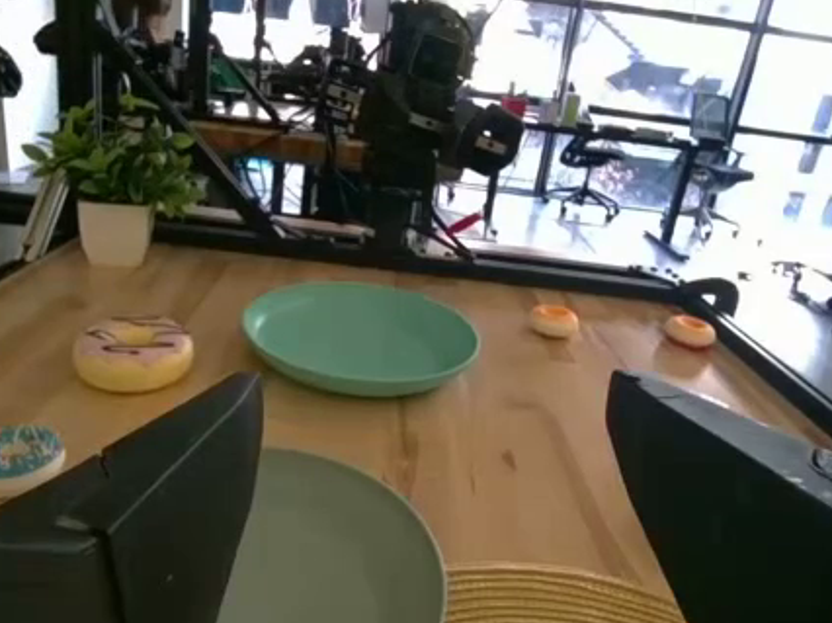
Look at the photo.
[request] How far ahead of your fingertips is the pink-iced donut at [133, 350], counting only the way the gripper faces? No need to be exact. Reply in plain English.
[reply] The forward offset of the pink-iced donut at [133, 350] from the gripper's fingertips along the gripper's pointing direction is 30 centimetres.
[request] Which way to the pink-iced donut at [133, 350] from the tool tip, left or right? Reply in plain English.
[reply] With the gripper as reference, the pink-iced donut at [133, 350] sits to the left.
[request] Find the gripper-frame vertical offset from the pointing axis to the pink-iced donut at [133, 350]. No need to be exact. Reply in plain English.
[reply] The up/down offset of the pink-iced donut at [133, 350] from the tool axis, in the gripper's frame, is 13 centimetres down.
